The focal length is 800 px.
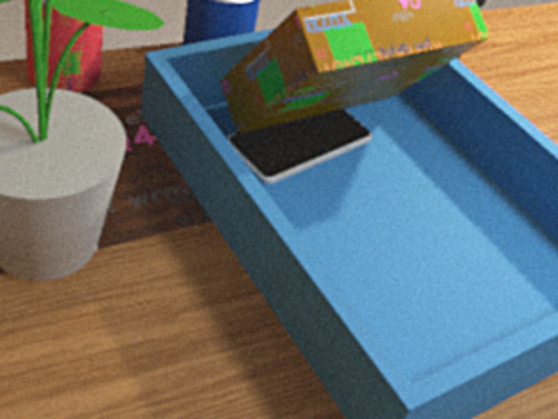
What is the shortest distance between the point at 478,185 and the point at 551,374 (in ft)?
0.685

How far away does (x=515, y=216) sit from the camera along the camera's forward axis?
76.8 cm

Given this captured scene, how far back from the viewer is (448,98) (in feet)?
2.690

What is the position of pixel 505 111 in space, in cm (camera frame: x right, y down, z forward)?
(21.6, -9.4, 76.1)

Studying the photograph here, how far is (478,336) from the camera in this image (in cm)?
65.9

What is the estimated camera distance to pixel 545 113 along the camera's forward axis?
0.903 m

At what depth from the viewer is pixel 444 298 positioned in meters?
0.681

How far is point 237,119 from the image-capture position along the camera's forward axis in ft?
2.497

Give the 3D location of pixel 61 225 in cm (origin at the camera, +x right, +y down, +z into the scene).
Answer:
(-15.5, 1.1, 57.1)

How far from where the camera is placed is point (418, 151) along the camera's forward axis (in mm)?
811

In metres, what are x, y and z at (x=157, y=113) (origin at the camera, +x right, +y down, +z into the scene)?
(-0.115, -0.090, 0.744)

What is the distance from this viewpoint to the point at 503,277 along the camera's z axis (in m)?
0.710

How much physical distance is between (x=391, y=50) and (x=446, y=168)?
17.9 cm

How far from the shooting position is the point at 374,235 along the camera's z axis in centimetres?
71.8
